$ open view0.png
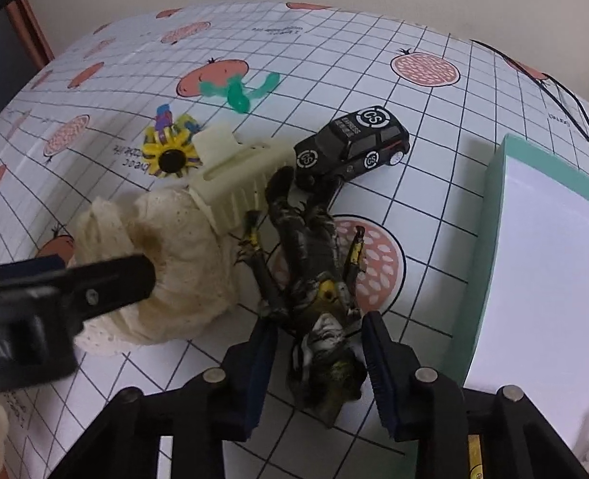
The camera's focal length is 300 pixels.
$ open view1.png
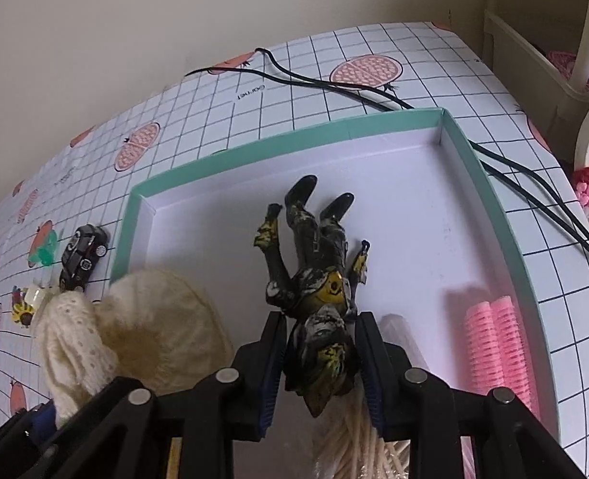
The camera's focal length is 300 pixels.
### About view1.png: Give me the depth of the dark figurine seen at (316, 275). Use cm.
About 11.7 centimetres

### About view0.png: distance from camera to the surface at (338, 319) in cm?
About 10.3 centimetres

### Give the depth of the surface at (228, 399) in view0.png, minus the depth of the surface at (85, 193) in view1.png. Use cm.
-22.2 centimetres

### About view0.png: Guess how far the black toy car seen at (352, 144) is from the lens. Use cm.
About 14.4 centimetres

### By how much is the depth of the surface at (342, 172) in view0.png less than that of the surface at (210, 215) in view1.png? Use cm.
4.9 centimetres

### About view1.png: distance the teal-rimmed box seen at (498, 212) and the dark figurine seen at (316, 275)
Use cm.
About 9.5 centimetres

